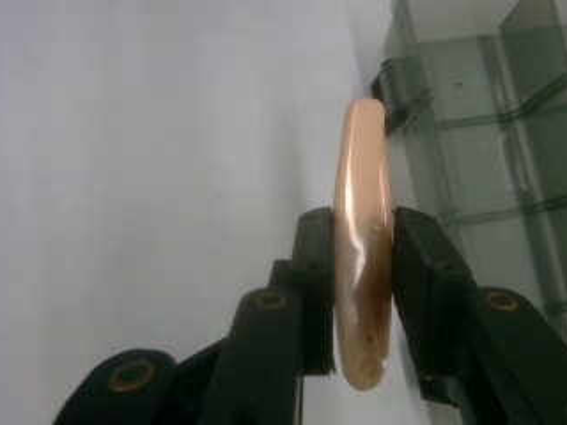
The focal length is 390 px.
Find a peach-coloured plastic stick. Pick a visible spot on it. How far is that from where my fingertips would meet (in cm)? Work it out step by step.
Where the fingertips would meet: at (357, 242), depth: about 11.2 cm
Peach-coloured plastic stick: at (362, 216), depth: about 8.9 cm
Forward = object depth - fingertip depth = 8.9 - 11.2 = -2.3 cm
Right of the fingertips: about -0.1 cm
Down from the fingertips: about -0.7 cm
Distance = sqrt(forward^2 + right^2 + down^2) = sqrt((-2.3)^2 + (-0.1)^2 + (-0.7)^2) = 2.4 cm
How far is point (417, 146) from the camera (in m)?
0.16
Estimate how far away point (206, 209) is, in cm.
17.5
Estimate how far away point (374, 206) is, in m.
0.09
